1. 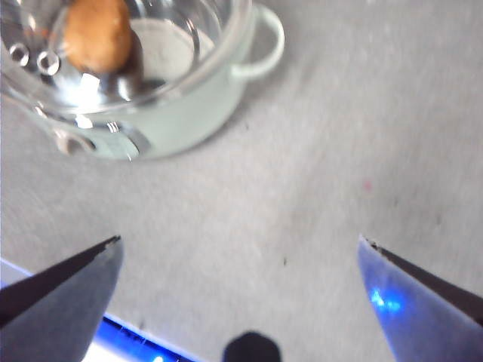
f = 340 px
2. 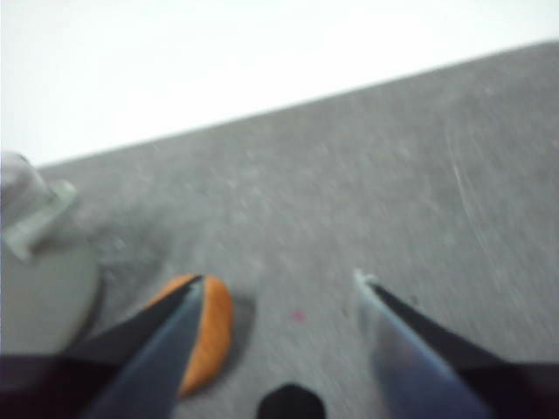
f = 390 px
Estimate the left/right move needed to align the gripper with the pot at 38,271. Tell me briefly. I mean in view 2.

About 7.4 inches left.

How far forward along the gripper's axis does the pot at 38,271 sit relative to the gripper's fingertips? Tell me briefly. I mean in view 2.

5.8 inches from the fingertips.

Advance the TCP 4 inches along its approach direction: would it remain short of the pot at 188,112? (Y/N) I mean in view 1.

Y

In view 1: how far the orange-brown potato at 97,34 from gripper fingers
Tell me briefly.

approx 11.2 inches

